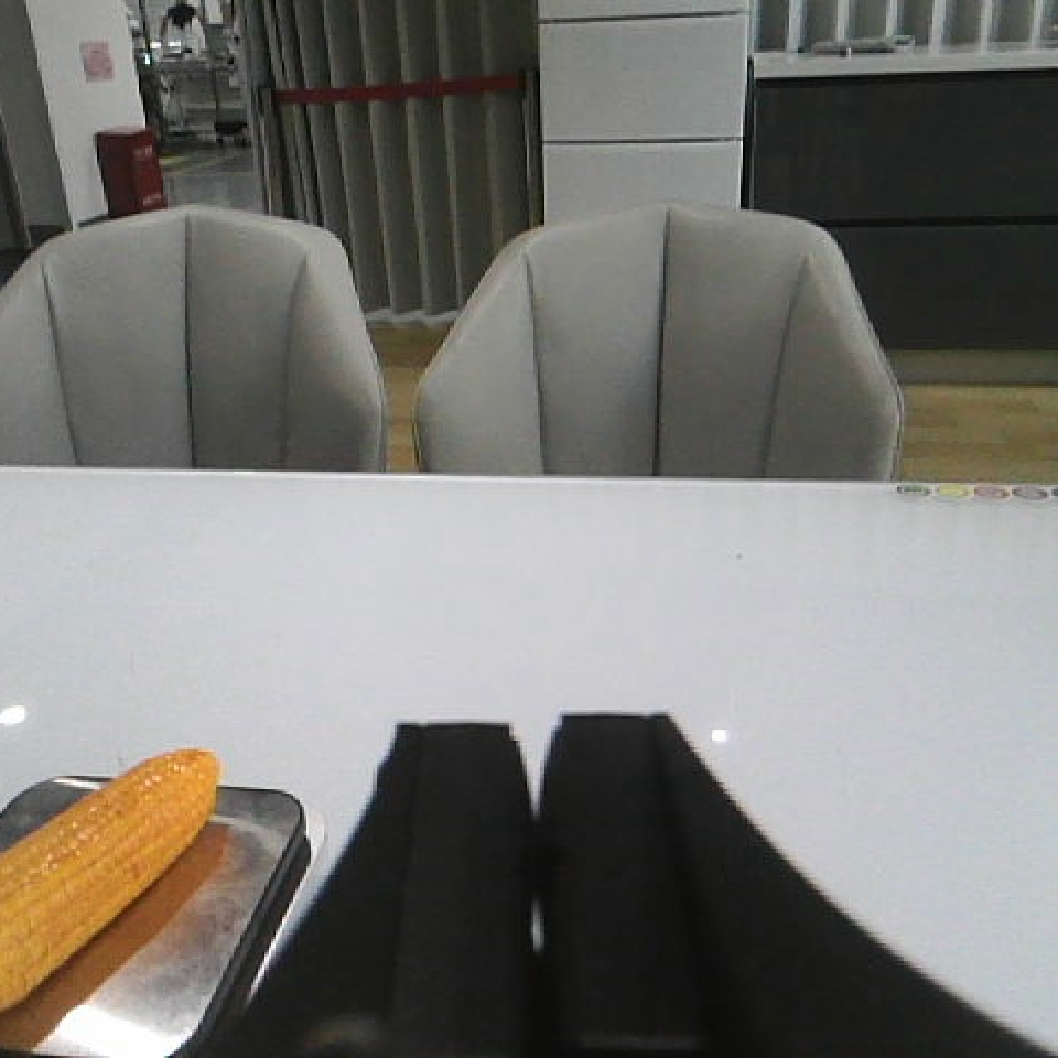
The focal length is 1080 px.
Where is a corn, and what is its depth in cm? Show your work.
Position in the image: (34, 904)
Opposite edges: (29, 835), (107, 922)
Size in pixels = sqrt((107 - 29)^2 + (922 - 835)^2) = 117 px
Physical size: about 4.4 cm
Depth = focal length * physical size / size in pixels = 1080 * 4.4 / 117 = 40.6 cm
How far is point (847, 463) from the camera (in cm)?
101.7
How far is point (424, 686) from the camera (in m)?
0.625
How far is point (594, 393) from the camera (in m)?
1.161
